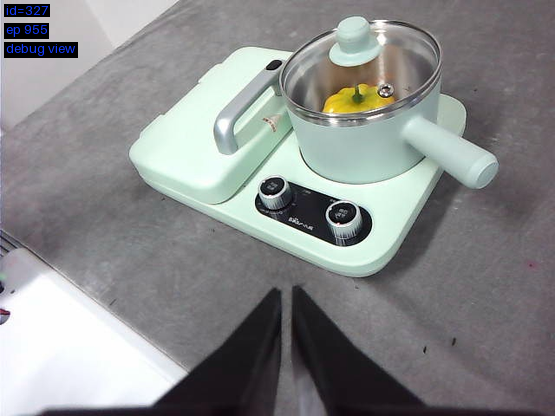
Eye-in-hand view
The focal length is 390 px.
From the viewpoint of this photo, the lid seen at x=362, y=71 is 38.1 cm away.
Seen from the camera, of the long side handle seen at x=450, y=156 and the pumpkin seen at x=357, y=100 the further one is the pumpkin.
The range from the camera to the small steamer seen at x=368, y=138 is 35.9 cm.
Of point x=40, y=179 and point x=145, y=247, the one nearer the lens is point x=145, y=247.
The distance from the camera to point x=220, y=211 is 43.6 cm.
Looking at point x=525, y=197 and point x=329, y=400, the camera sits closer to point x=329, y=400.
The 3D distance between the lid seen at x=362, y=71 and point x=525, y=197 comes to 21.8 cm.
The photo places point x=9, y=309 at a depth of 49.3 cm.
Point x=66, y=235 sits 55.3 cm from the camera.
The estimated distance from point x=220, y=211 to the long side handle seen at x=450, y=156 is 24.1 cm.
